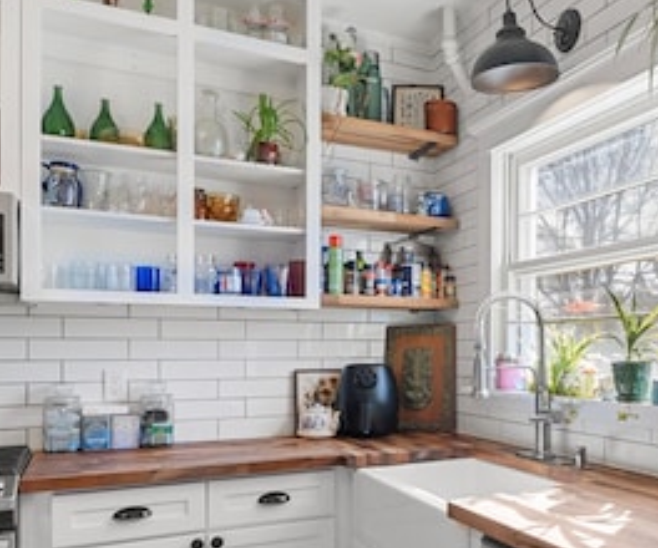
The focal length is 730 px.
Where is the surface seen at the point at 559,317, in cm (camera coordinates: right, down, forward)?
(85, 16, 258)

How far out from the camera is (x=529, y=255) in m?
2.84

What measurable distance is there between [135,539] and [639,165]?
1.95 meters

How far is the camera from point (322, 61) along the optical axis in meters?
3.15

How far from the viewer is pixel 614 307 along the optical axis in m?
2.29

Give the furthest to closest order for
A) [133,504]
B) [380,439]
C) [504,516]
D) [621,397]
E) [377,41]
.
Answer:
[377,41], [380,439], [133,504], [621,397], [504,516]

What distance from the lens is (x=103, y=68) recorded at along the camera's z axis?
3.11m

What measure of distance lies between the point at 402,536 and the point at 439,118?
183cm

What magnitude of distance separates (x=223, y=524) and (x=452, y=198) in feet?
5.42

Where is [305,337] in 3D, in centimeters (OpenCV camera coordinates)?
(-7, 28, 322)

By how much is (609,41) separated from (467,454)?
56.2 inches

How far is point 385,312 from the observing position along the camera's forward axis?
3.37 m

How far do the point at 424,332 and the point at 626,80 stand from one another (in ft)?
4.72

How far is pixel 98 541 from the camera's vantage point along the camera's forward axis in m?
2.33

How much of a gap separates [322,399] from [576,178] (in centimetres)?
139

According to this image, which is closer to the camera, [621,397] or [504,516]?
[504,516]

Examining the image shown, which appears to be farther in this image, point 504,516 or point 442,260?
point 442,260

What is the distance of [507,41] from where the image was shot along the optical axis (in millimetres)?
2126

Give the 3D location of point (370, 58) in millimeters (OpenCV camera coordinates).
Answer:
(211, -903, 3291)

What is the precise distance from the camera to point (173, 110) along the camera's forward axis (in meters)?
3.15

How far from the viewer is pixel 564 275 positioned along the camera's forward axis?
103 inches

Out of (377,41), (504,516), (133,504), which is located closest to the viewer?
(504,516)

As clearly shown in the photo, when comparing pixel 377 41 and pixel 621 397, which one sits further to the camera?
pixel 377 41
